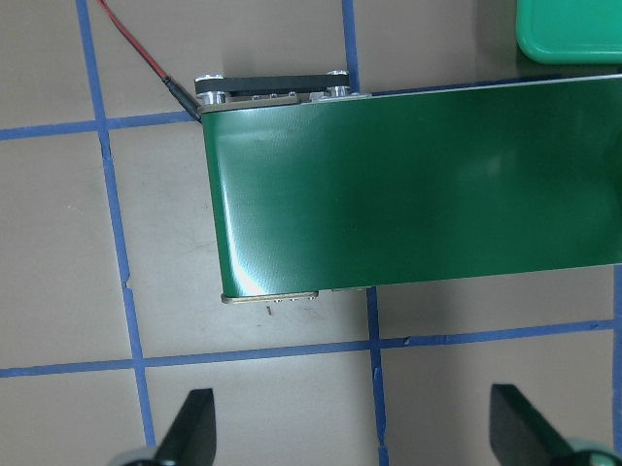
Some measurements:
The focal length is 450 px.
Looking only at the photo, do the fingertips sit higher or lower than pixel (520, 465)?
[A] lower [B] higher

B

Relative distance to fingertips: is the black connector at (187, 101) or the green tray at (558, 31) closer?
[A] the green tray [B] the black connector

B

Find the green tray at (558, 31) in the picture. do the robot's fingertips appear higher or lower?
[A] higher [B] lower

B

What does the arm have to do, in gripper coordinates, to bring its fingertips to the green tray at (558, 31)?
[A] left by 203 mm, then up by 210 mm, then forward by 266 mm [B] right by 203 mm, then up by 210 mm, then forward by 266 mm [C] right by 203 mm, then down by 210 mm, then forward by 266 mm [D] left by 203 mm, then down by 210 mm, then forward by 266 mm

B

